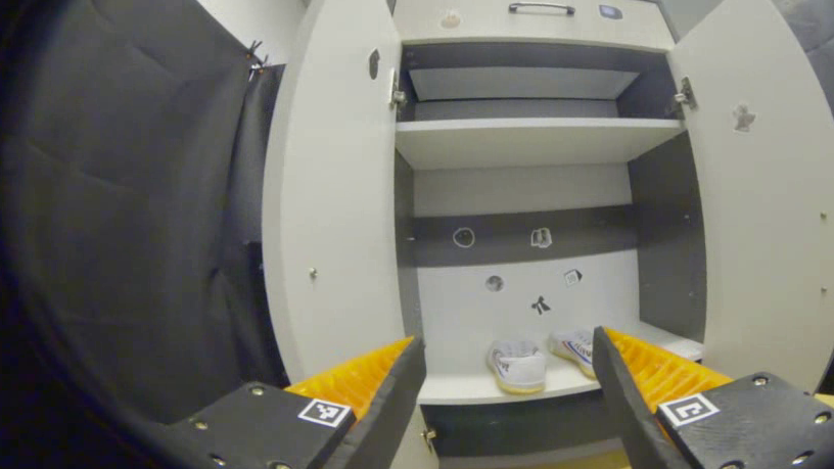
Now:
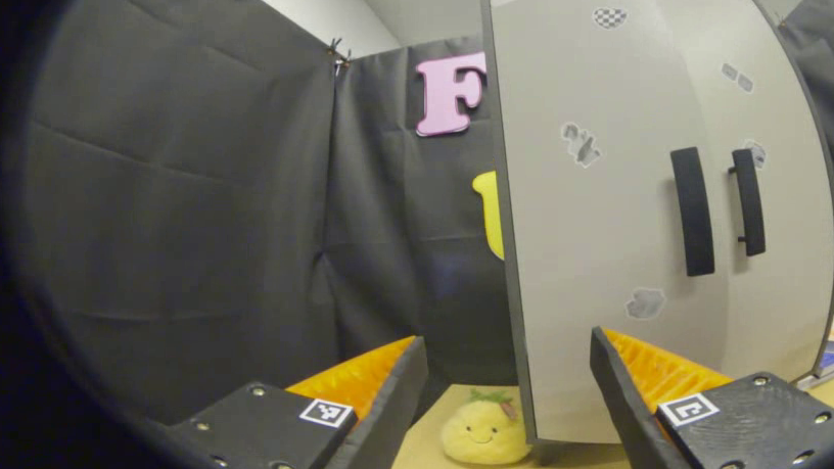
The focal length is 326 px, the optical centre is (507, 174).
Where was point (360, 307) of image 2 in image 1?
[253, 323]
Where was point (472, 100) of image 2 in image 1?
hidden
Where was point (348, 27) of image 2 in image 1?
[271, 30]
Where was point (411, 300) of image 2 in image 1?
hidden
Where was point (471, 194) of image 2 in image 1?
hidden
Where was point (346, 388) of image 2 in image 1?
on the gripper
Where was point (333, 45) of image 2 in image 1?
[252, 49]
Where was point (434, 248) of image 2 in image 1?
hidden
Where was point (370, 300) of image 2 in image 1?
[263, 322]
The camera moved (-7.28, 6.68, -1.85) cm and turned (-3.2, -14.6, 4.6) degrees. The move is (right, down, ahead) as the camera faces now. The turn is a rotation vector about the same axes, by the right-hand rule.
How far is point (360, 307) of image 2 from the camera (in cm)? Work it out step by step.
Same point in image 1: (253, 323)
Lens distortion: too large to triangulate
Depth by eye ≈ 92.0 cm
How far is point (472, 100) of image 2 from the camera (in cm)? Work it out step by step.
Same point in image 1: hidden, so can't triangulate
Depth by eye ≈ 112.5 cm
